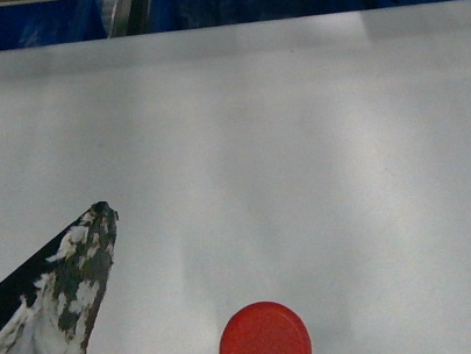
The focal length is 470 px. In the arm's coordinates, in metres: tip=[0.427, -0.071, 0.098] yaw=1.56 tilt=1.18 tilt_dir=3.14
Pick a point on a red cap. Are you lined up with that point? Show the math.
Red cap: at (266, 342)
Where the gripper would land if lowered straight down: (300, 331)
Offset right in the image: about -0.014 m
Offset up in the image: about -0.003 m
Image right, in the arm's axes = (cos(yaw), sin(yaw)) = (cos(1.56), sin(1.56)) = (0.011, 1.000)
Image up, in the arm's axes = (-sin(yaw), cos(yaw)) = (-1.000, 0.011)
Move = offset right * image right + offset up * image up = -0.014 * (0.011, 1.000) + (-0.003) * (-1.000, 0.011) = (0.003, -0.014) m
New position = tip + move = (0.427, -0.071) + (0.003, -0.014) = (0.430, -0.085) m
Length of the move = sqrt(0.003^2 + (-0.014)^2) = 0.014 m
Lined up (within 0.02 m)? 0.014 < 0.02, so yes
